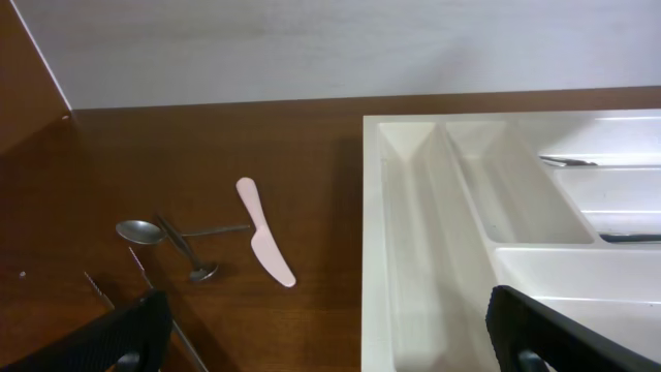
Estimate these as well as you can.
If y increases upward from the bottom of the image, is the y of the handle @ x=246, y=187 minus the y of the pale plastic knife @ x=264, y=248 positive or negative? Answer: Positive.
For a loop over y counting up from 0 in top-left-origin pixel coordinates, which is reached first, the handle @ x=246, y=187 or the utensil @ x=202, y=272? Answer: The handle.
